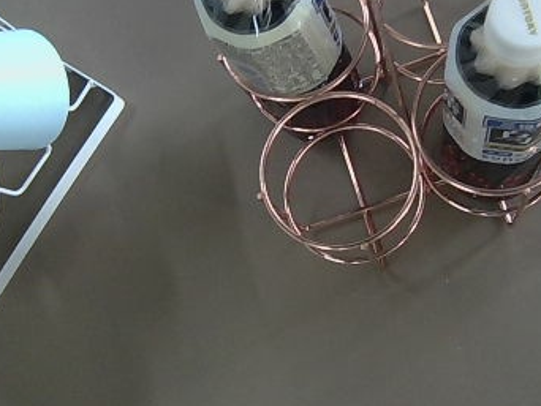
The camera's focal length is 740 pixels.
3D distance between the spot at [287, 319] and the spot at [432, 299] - 98 millimeters
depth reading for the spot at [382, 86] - 510 millimeters
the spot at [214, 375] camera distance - 501 millimeters
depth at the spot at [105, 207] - 547 millimeters
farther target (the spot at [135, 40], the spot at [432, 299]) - the spot at [135, 40]
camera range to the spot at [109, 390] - 517 millimeters
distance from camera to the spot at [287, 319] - 496 millimeters
